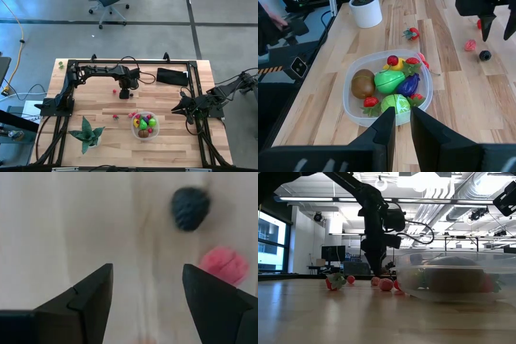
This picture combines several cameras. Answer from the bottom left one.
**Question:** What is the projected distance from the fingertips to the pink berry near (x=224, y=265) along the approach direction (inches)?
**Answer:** 0.4 in forward.

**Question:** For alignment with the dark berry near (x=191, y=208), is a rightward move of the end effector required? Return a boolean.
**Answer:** True

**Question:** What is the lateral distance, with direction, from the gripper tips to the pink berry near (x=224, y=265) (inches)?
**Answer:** Approximately 1.8 in to the right.

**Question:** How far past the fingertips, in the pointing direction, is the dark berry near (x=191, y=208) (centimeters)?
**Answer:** Around 1.2 cm forward.

